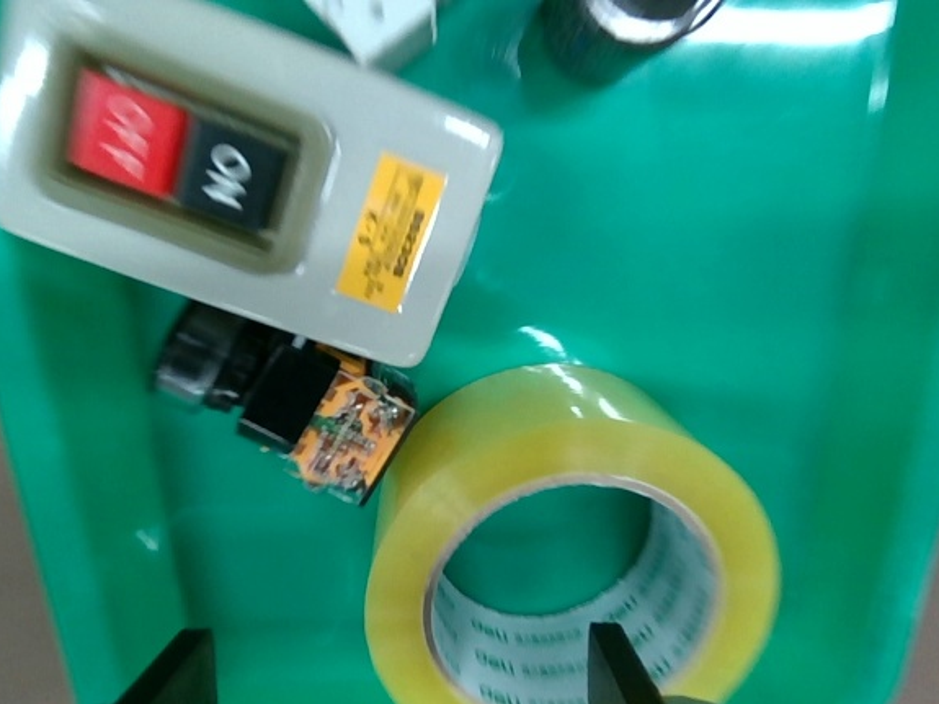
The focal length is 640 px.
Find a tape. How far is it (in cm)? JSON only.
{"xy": [492, 681], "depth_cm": 19.3}
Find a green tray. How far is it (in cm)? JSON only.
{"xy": [720, 229], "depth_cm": 17.9}
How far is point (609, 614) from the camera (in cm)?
21.4
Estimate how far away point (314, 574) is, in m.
0.211
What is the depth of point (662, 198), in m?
0.175
